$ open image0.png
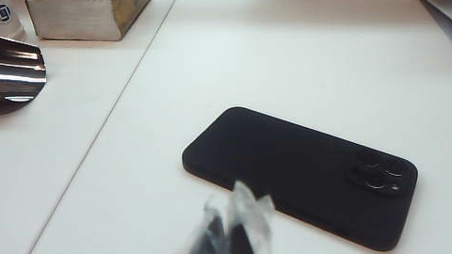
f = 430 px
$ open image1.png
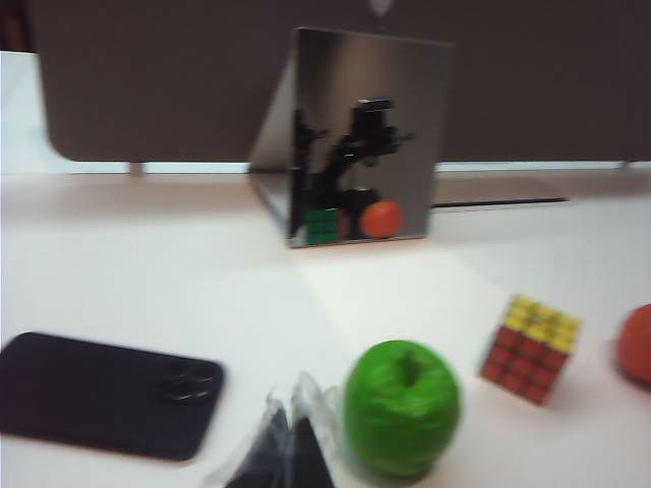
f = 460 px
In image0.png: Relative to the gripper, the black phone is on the right.
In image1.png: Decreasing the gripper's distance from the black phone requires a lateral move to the left.
